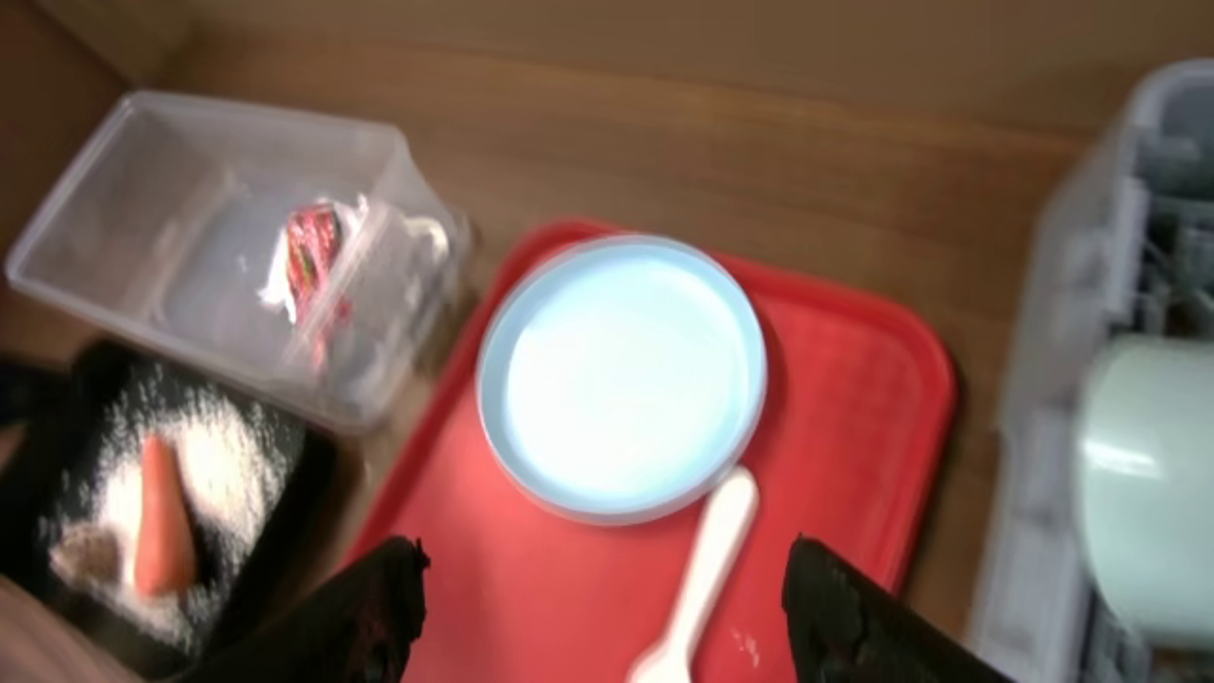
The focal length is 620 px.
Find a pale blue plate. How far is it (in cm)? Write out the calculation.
Position in the image: (623, 372)
Endpoints: (501, 460), (746, 297)
Apparent size = sqrt((746 - 501)^2 + (460 - 297)^2) = 294 px
Physical size ≈ 18.5 cm
Distance from the camera = focal length * physical size / apparent size = 620 * 18.5 / 294 = 39.0 cm
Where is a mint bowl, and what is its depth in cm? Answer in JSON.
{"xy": [1148, 473], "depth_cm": 20.8}
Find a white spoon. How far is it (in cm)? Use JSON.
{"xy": [702, 568], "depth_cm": 34.0}
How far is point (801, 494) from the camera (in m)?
0.347
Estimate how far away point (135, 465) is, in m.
0.489
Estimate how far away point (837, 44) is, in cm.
38.7
